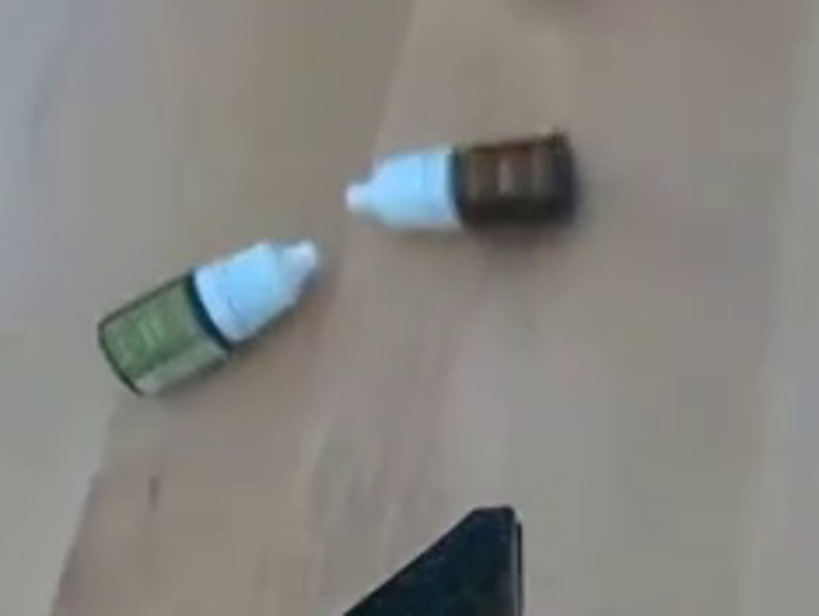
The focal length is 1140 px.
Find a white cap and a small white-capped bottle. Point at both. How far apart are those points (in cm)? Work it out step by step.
White cap: at (250, 285), depth ≈ 23.7 cm
Small white-capped bottle: at (180, 330), depth ≈ 23.5 cm
Gap across the image ≈ 1.7 cm
Depth gap = 23.7 − 23.5 = 0.2 cm
Total distance = √(gap across the image² + depth gap²) = √(1.7² + 0.2²) = 1.7 cm
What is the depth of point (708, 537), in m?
0.210
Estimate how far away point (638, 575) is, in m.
0.210
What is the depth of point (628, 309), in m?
0.231
